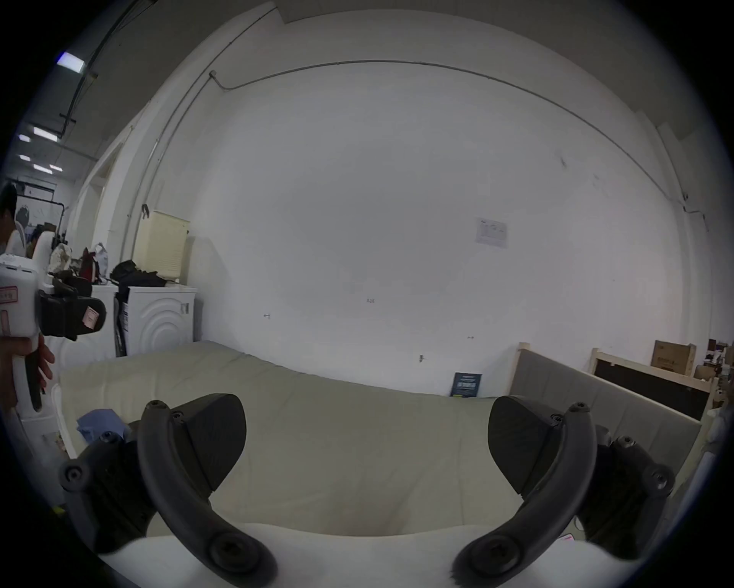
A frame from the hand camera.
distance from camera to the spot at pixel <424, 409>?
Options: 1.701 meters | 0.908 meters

0.908 meters

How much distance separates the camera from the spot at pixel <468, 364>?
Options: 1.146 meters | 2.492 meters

1.146 meters

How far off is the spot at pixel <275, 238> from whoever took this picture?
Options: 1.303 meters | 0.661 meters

1.303 meters

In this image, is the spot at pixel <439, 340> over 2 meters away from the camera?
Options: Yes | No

No

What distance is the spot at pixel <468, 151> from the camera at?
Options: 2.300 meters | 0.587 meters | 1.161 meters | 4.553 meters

1.161 meters

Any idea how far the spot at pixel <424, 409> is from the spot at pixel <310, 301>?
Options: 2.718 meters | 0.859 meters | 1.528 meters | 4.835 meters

0.859 meters

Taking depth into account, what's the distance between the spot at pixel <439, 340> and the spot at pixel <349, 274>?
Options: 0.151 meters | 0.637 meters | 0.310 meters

0.637 meters

